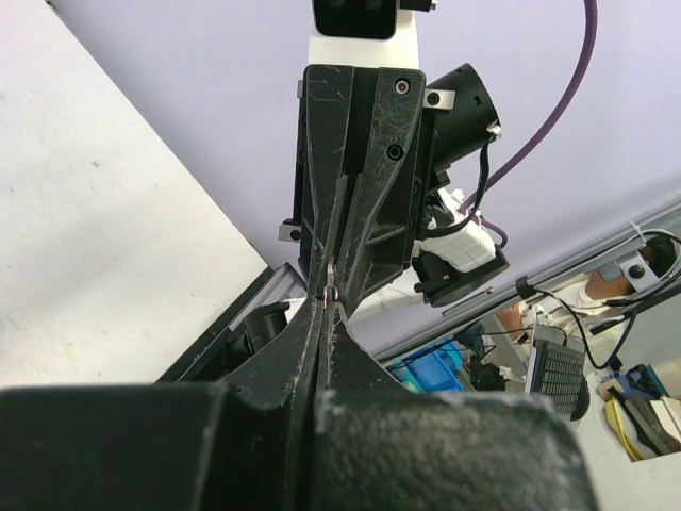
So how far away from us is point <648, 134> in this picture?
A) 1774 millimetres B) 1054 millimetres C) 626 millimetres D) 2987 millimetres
C) 626 millimetres
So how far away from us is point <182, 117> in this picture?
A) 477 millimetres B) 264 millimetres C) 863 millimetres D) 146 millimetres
C) 863 millimetres
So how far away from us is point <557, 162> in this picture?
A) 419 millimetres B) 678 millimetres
B) 678 millimetres
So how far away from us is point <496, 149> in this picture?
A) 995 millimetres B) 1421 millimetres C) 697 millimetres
C) 697 millimetres
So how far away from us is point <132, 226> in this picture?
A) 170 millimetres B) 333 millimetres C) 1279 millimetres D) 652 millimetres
D) 652 millimetres
